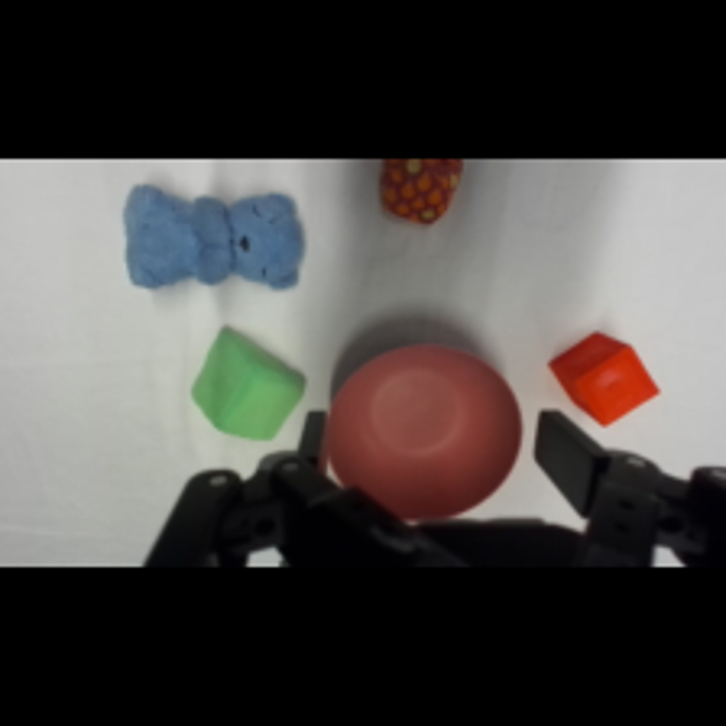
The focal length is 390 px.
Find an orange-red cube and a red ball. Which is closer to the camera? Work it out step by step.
Orange-red cube: at (604, 377), depth ~ 34.6 cm
Red ball: at (422, 186), depth ~ 30.2 cm
Comparison: 30.2 < 34.6
Closer to the camera: red ball
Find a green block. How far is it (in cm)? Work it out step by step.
Position in the image: (244, 384)
Endpoints: (205, 364), (286, 418)
Span in the image = sqrt((286 - 205)**2 + (418 - 364)**2) = 97 px
Actual span ~ 9.4 cm
Distance = focal length * actual span / span in the image = 390 * 9.4 / 97 = 37.8 cm
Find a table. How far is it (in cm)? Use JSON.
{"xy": [66, 358], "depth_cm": 39.8}
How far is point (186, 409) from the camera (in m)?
0.413
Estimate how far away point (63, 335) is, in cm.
39.1
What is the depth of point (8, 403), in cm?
41.3
